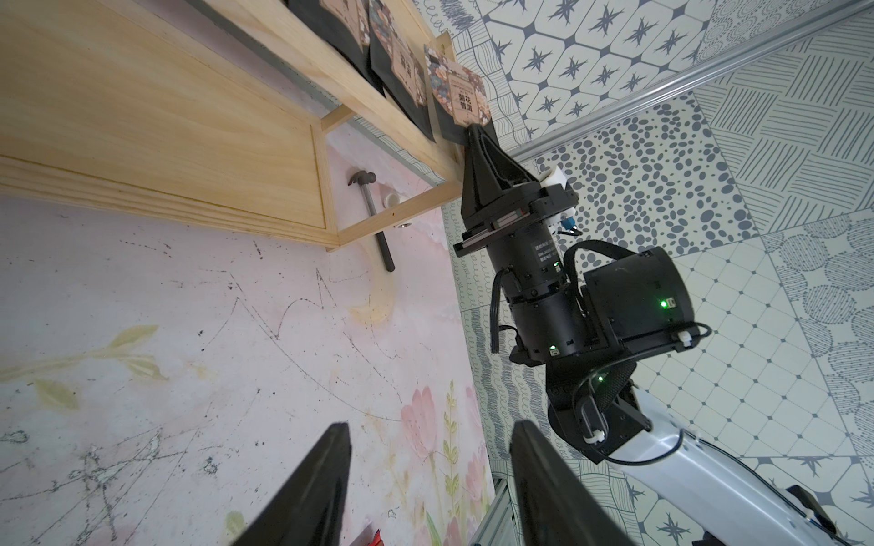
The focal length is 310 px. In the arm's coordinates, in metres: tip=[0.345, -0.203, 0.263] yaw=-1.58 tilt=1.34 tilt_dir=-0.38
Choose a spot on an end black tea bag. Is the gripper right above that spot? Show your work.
End black tea bag: at (462, 102)
Spot straight below the gripper: (115, 482)
Gap right in the image ≈ 0.043 m
Gap up in the image ≈ 0.268 m
Image right, in the arm's axes = (cos(yaw), sin(yaw)) = (cos(-1.58), sin(-1.58)) = (-0.009, -1.000)
Image up, in the arm's axes = (-sin(yaw), cos(yaw)) = (1.000, -0.009)
Move = gap right × image right + gap up × image up = 0.043 × (-0.009, -1.000) + 0.268 × (1.000, -0.009) = (0.268, -0.045) m
Target = tip + move = (0.345, -0.203) + (0.268, -0.045) = (0.613, -0.248) m
Distance to move = √(0.268² + (-0.045)²) = 0.272 m
Lined up (within 0.02 m)? 0.272 ≥ 0.02, so no
